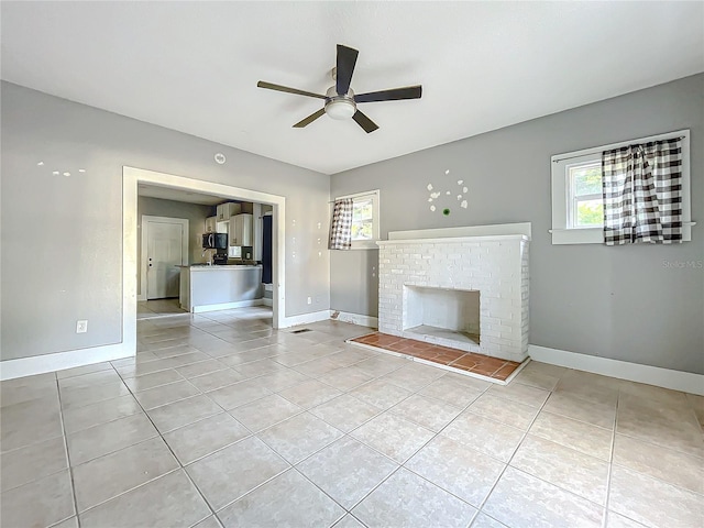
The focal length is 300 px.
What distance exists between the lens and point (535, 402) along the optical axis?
2.40 meters

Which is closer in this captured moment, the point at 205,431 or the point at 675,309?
the point at 205,431

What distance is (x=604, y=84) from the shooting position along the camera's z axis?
2.72m

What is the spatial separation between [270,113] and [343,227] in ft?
7.98

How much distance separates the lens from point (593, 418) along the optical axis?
2.16m

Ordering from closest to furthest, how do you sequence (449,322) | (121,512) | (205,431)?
(121,512), (205,431), (449,322)

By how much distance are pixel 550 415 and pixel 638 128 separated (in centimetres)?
280

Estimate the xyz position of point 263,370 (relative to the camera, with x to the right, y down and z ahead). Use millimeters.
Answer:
(-906, 1087, 3035)

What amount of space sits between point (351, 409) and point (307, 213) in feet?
12.5

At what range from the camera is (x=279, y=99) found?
3002mm

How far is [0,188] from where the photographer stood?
2.72 metres

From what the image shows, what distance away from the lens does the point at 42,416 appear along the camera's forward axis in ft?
6.93

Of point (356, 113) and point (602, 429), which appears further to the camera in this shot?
point (356, 113)

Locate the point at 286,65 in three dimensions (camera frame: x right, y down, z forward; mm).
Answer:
(-548, -1661, 2480)

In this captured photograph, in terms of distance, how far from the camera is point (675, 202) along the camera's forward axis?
8.59 feet

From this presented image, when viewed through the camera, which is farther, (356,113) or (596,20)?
(356,113)

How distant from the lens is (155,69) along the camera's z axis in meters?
2.57

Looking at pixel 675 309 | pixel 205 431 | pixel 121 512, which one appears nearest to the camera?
pixel 121 512

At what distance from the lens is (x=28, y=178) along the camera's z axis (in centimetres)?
286

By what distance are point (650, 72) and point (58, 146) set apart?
5.58 metres

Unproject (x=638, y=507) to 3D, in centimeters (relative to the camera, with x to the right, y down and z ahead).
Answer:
(133, 113, 138)

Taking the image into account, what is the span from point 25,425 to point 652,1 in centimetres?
490

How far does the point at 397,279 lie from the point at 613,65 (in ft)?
9.99
